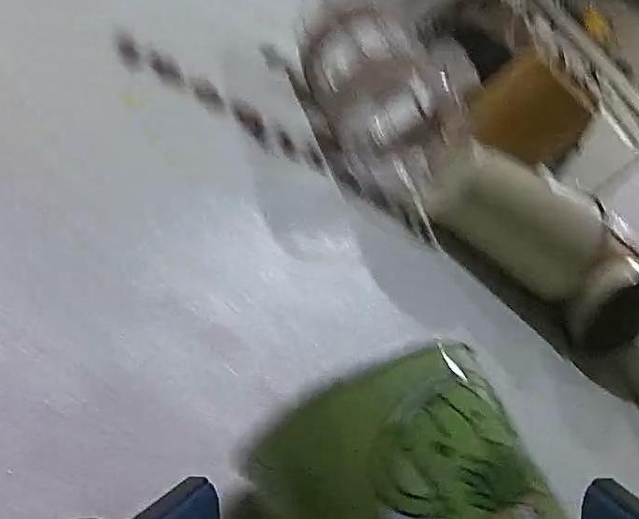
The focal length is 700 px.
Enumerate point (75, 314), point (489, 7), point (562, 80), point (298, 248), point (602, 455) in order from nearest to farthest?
point (75, 314)
point (298, 248)
point (602, 455)
point (562, 80)
point (489, 7)

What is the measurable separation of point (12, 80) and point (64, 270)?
9.1 cm

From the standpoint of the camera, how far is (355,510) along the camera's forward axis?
0.146m

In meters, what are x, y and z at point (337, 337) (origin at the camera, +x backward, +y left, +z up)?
(-0.279, -0.007, -0.031)

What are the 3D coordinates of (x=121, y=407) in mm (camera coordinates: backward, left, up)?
(-182, 54, -39)

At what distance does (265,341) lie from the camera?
9.65 inches

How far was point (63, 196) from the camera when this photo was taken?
0.728ft

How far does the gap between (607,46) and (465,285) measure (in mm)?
2850

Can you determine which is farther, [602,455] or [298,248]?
[602,455]

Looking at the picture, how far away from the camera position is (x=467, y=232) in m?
0.428

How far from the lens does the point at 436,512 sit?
142 millimetres

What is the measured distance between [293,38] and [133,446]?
0.378 metres

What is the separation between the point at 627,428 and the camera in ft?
1.456

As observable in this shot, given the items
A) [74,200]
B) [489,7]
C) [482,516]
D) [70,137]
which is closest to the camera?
[482,516]

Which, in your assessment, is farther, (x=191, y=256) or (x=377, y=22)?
(x=377, y=22)

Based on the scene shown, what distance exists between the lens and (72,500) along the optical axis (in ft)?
0.502

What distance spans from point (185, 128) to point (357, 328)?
4.60 inches

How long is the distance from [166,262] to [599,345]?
1.119ft

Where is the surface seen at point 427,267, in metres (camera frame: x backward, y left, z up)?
(-0.385, -0.059, -0.004)

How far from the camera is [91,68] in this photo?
28.5 centimetres

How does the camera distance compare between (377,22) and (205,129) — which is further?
(377,22)

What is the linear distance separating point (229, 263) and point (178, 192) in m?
0.036

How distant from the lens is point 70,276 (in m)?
0.202
